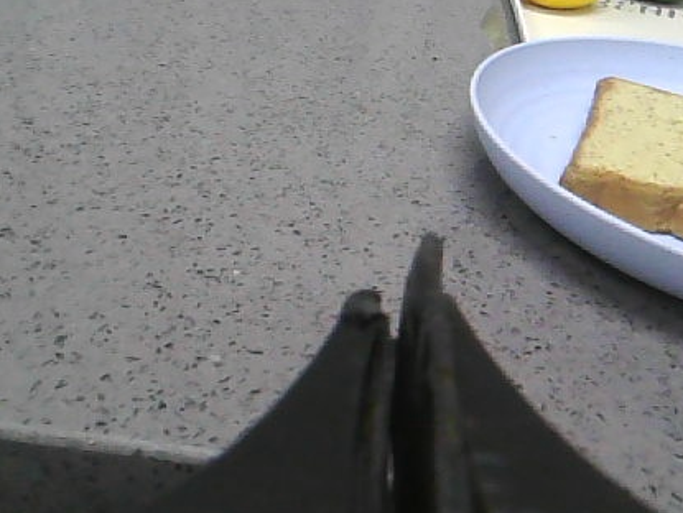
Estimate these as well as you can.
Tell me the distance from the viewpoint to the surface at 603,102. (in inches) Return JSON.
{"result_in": 13.4}

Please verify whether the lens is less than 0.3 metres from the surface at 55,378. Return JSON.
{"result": true}

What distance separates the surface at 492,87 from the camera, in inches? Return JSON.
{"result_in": 13.4}

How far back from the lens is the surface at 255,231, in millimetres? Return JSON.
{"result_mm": 271}

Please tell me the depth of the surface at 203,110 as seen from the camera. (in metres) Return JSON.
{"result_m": 0.344}

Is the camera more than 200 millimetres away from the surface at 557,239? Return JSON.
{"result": true}

